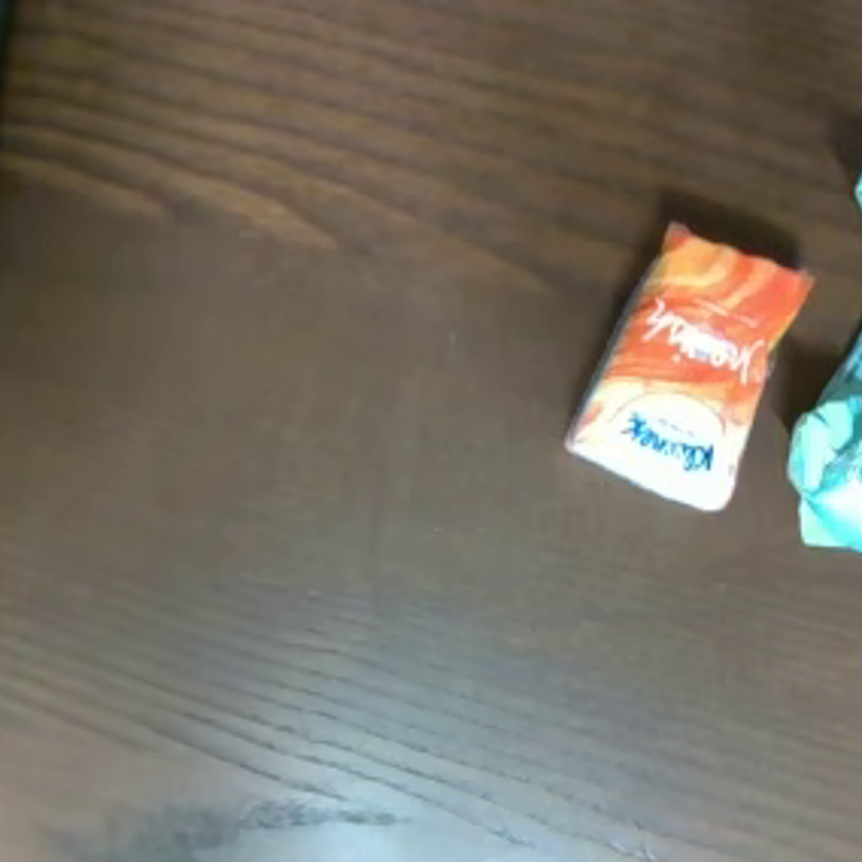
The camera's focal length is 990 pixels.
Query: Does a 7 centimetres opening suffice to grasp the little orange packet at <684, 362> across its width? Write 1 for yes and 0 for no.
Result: 1
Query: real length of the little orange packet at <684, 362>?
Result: Somewhere around 7.3 centimetres.
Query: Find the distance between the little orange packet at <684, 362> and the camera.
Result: 28.5 centimetres or so.
